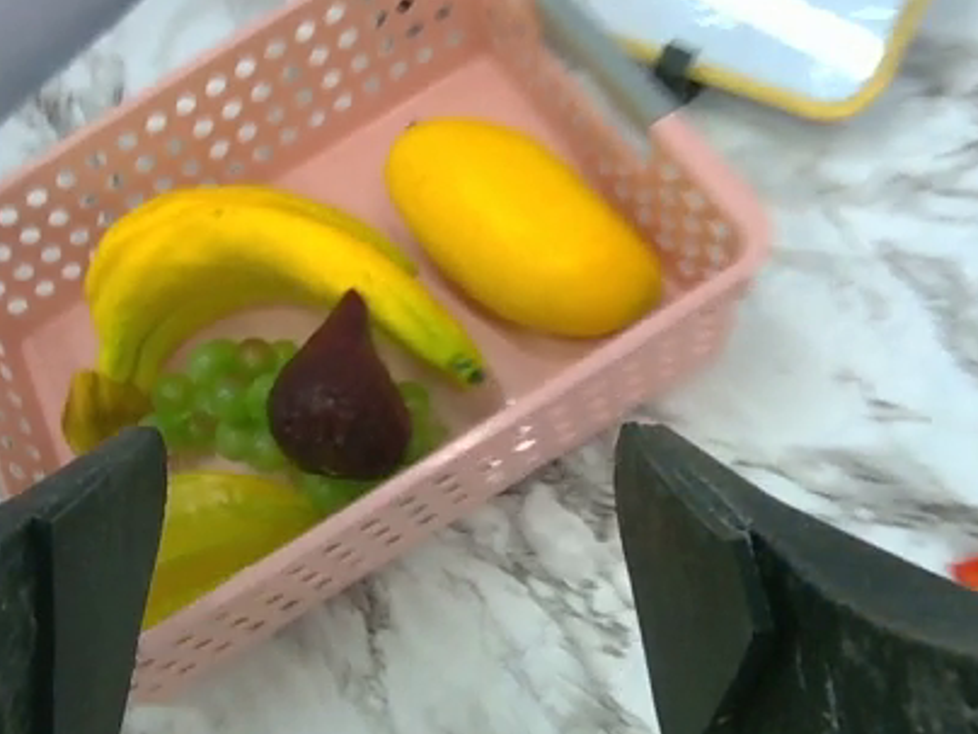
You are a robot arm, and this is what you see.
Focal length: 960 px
The fruit located at column 502, row 211 — how far ahead of the fingertips along the approach axis (inches)?
Answer:
7.0
How much does the wrist need to advance for the fingertips to be even with the pink perforated basket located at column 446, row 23 (inches)?
Answer:
11.7
